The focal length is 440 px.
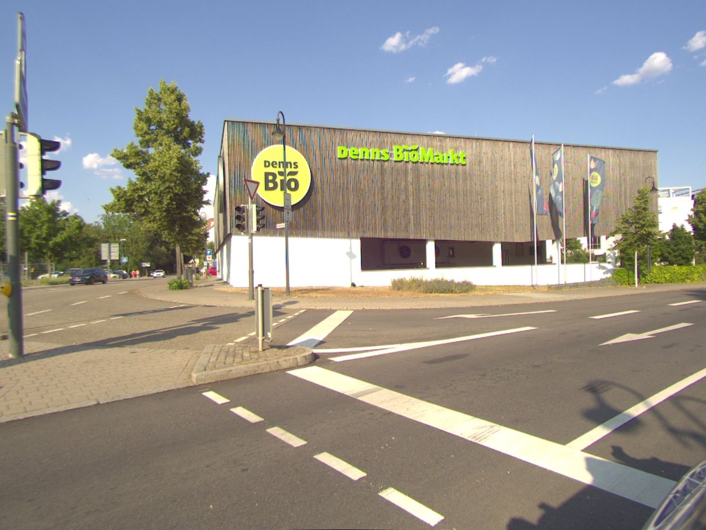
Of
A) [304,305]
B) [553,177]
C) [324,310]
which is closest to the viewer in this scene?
[324,310]

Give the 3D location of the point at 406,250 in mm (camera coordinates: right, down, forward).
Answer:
(3667, -942, 30314)

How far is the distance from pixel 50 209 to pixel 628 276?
2086 inches

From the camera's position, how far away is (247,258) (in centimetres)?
2183

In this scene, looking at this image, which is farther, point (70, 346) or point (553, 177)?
point (553, 177)

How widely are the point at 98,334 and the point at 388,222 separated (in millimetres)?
17404

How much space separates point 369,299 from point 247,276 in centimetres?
853

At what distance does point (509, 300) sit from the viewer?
15688 mm

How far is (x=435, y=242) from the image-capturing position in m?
25.2

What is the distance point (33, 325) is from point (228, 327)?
4486 mm

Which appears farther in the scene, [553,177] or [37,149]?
[553,177]

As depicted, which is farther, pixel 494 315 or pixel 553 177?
pixel 553 177

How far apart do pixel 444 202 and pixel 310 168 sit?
7.98m

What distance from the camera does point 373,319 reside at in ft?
36.2

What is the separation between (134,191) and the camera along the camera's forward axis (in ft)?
65.1

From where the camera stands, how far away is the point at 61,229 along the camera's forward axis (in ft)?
154

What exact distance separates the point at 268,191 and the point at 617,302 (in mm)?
15569

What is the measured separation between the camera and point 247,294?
17243 millimetres

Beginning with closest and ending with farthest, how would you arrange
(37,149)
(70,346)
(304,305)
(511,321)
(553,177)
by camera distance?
1. (37,149)
2. (70,346)
3. (511,321)
4. (304,305)
5. (553,177)

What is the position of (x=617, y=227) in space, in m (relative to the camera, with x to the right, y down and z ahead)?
(17.59, -2.42, 29.45)

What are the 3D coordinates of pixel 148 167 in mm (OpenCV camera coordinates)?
(-9294, -4274, 19733)

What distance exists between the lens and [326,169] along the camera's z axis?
23.0 m

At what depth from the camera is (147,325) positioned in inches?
381
